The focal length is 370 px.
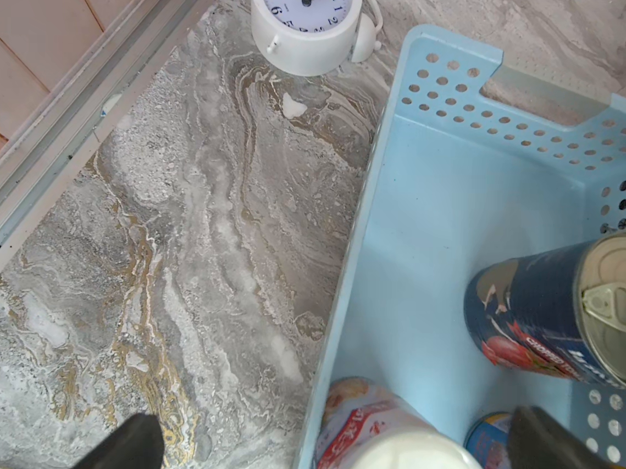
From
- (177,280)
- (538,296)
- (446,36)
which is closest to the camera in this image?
(538,296)

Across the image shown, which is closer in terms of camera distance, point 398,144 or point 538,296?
point 538,296

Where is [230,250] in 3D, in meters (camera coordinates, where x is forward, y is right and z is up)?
(0.269, -0.058, -0.010)

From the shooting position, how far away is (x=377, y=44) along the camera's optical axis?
30.7 cm

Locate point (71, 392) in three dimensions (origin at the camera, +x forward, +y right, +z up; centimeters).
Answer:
(24.4, -14.8, -9.1)

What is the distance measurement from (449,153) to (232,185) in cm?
17.7

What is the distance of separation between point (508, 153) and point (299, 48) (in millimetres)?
192

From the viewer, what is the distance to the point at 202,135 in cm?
28.2

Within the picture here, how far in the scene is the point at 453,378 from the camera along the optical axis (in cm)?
26.5

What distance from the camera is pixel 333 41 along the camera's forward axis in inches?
10.64

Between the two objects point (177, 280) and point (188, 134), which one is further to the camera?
point (188, 134)

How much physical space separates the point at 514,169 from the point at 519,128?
0.139 feet

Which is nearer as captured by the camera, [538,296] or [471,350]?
[538,296]

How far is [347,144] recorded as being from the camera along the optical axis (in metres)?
0.29

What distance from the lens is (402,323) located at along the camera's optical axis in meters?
0.27

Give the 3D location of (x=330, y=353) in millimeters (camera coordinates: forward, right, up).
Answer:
(179, 9, -53)

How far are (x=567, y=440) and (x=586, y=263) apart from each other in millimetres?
125

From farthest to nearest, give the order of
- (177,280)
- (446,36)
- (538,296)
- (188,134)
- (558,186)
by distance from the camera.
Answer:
1. (558,186)
2. (188,134)
3. (177,280)
4. (446,36)
5. (538,296)

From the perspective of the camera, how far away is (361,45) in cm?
29.6

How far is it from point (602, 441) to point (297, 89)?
320 millimetres

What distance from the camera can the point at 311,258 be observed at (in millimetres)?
273

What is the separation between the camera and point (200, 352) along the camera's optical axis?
0.835ft

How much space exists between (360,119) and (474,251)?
134 mm
